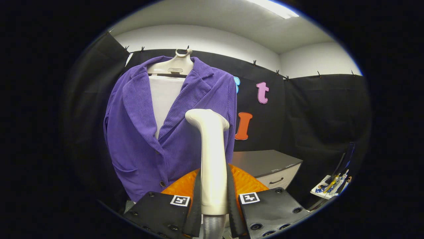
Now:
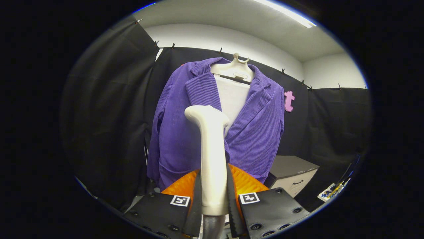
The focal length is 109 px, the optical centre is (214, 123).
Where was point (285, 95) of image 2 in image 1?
[257, 86]
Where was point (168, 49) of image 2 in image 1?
[137, 53]
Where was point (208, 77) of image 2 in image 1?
[142, 77]
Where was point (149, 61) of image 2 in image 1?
[118, 67]
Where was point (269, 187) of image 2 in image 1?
hidden
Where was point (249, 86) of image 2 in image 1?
[184, 79]
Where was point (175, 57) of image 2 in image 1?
[142, 60]
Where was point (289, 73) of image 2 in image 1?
[262, 65]
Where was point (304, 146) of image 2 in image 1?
[284, 138]
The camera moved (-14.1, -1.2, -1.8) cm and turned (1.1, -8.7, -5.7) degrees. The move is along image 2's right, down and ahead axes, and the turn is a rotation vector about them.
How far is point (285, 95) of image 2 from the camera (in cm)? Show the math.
In image 1: (257, 86)
Lens distortion: too large to triangulate
Depth ≈ 105.0 cm
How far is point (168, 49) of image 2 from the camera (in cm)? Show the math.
In image 1: (137, 53)
Lens distortion: too large to triangulate
Depth ≈ 89.0 cm
